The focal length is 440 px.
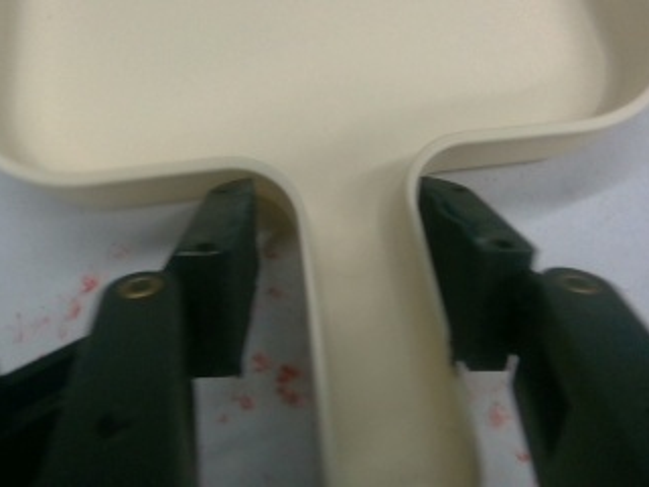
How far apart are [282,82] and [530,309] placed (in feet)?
0.258

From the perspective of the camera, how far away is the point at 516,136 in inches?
3.70

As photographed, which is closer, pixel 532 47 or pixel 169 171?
pixel 169 171

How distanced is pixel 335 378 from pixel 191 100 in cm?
7.5

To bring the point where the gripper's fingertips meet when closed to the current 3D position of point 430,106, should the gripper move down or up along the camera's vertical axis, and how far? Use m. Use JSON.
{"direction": "up", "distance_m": 0.030}

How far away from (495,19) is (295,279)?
92 mm

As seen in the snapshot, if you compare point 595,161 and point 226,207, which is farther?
point 595,161

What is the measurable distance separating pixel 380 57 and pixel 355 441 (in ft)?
0.302

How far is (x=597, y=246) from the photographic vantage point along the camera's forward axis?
0.368 feet

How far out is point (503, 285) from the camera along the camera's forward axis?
0.071 metres

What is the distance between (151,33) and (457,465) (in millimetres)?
125

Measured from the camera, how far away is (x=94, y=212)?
107mm

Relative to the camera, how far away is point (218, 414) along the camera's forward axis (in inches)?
3.76

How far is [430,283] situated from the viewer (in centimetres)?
9.0

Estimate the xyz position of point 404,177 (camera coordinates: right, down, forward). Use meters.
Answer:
(0.018, -0.015, 0.102)

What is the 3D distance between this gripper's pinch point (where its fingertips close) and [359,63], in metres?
0.043

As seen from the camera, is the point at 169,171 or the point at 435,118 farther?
the point at 435,118

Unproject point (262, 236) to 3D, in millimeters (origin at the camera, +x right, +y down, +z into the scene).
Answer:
(-14, -2, 98)

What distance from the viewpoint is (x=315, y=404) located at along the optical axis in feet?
0.293

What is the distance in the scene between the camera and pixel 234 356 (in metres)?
0.074

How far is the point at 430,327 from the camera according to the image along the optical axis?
0.296 ft

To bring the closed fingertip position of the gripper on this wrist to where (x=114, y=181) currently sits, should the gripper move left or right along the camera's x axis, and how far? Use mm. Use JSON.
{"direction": "left", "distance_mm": 44}

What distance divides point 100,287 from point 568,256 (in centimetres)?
11.5

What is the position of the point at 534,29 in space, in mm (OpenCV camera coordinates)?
(57, -58, 120)

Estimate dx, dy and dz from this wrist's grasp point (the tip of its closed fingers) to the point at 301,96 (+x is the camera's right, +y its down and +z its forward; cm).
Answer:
(-0.8, -3.2, 0.2)
